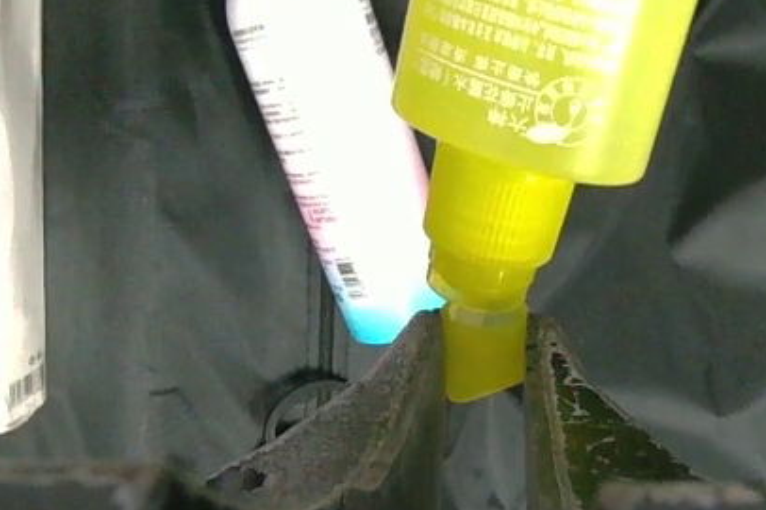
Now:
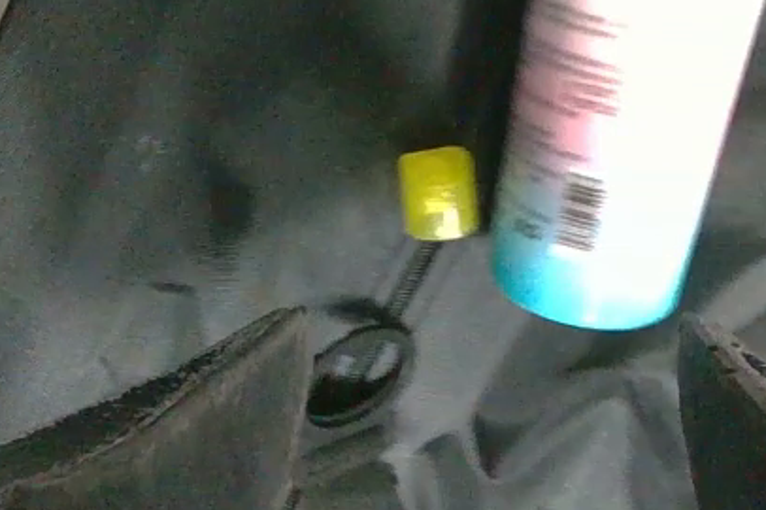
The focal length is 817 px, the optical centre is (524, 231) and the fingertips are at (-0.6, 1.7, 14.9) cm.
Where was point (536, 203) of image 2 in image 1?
[333, 280]
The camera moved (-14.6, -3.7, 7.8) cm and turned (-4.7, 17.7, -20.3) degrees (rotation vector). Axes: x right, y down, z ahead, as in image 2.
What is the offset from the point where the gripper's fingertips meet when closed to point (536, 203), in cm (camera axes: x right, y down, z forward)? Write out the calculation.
Match in image 1: (333, 280)
Lens distortion: small
With the camera's turn undone = (333, 280) rotated by (4.7, -17.7, 20.3) degrees = (47, 88)
Shift in x = 47 - 536 = -489 px
Pixels from centre = 47 - 524 = -477 px
Depth = (focal length * move right - pixels from centre * move ahead) / shift = (817 * (-14.6) - (-477) * 7.8) / (-489) = (-11928.2 - (-3720.6)) / (-489) = -8207.6 / (-489) = 16.8 cm
Right of the camera = (x - centre x) * depth / focal length = (536 - 524) * 16.8 / 817 = 0.2 cm
Down from the camera = (y - centre y) * depth / focal length = (203 - 231) * 16.8 / 817 = -0.6 cm
From the fingertips = (right, down, depth) - fingertips = (0.2, -0.6, 16.8) - (-0.6, 1.7, 14.9) = (0.8, -2.3, 1.9) cm
Between the fingers? no
